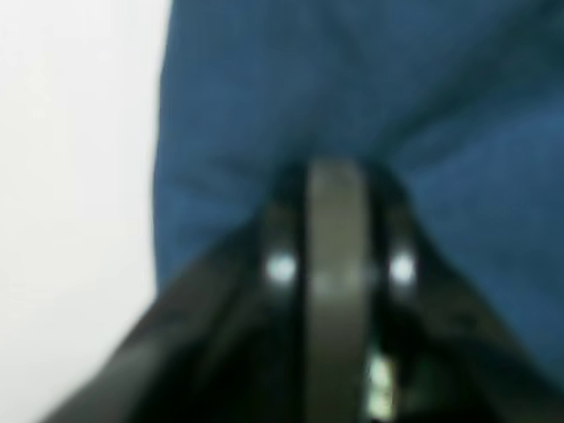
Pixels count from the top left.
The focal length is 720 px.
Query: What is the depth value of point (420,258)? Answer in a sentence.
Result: It's roughly 9.8 centimetres from the lens.
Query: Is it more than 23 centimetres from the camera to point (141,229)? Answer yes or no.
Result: no
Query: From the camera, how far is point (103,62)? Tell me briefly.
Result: Close to 11.3 centimetres.
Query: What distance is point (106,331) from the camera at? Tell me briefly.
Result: Estimated at 11.9 centimetres.
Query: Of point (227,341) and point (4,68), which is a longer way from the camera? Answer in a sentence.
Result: That would be point (4,68).
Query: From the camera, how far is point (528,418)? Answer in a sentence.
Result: It's roughly 6.9 centimetres from the lens.
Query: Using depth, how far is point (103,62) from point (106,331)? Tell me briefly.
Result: Somewhere around 4.3 centimetres.
